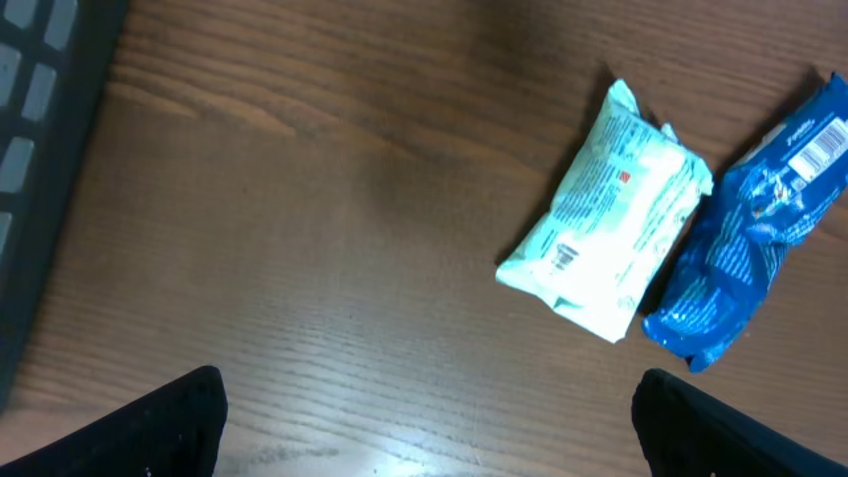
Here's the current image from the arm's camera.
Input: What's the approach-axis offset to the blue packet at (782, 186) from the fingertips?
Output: 16 centimetres
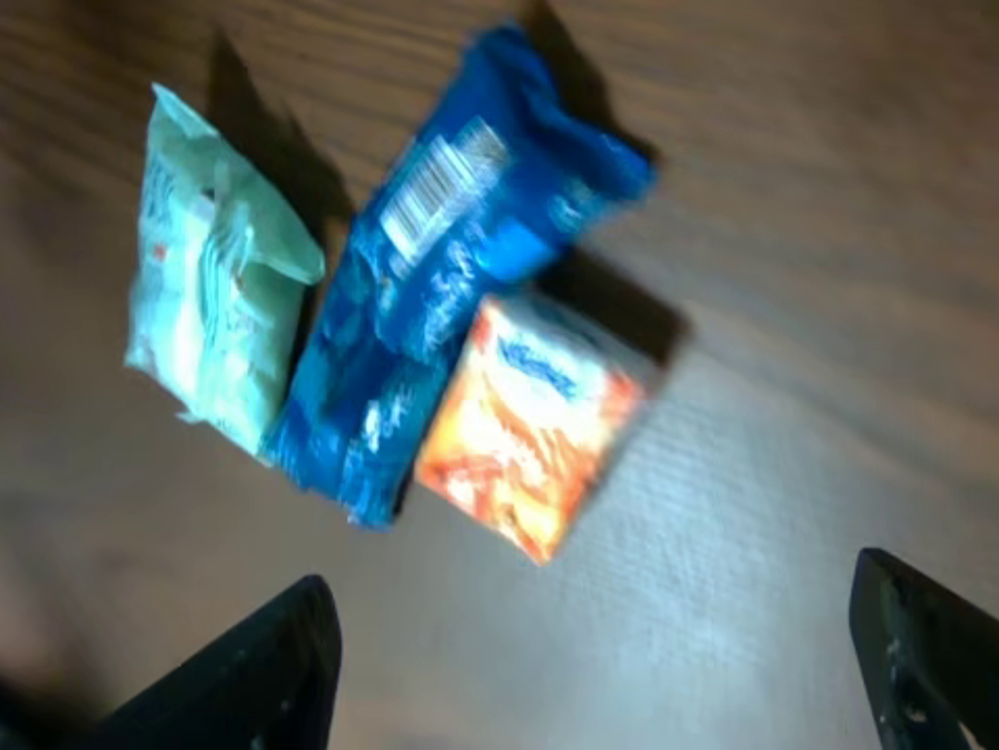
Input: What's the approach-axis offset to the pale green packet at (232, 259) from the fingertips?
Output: 14 centimetres
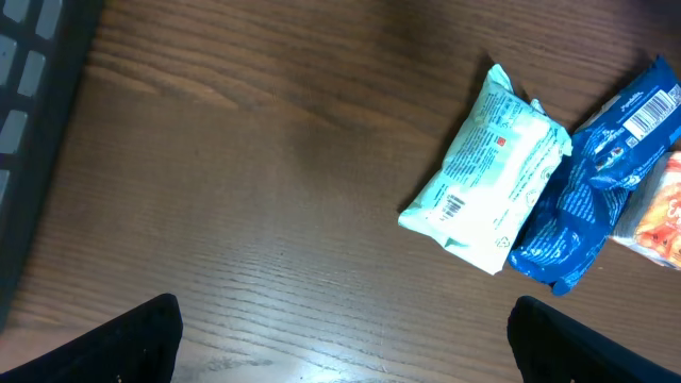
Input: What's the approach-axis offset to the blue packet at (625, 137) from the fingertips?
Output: 17 centimetres
